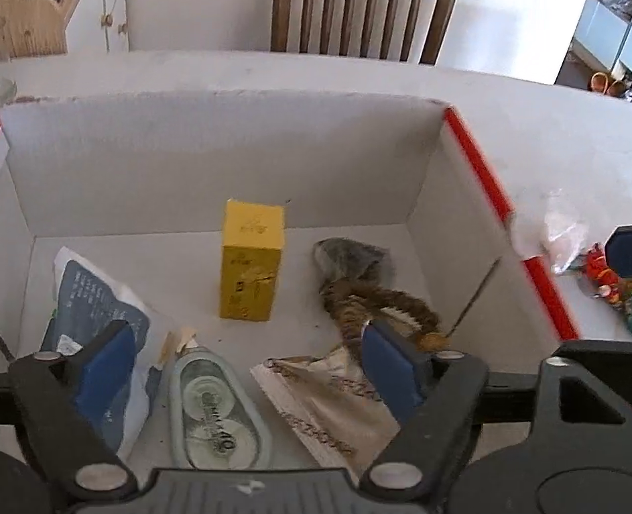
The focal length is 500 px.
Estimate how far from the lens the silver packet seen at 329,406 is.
About 250 mm.
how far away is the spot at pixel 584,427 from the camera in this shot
About 70 mm.
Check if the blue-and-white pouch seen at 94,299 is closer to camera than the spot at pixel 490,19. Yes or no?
Yes.
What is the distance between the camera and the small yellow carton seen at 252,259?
About 255 mm.
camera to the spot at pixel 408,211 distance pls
About 360 mm.
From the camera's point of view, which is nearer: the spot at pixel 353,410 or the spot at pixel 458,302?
The spot at pixel 353,410.
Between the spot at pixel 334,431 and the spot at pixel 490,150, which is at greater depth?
The spot at pixel 490,150.
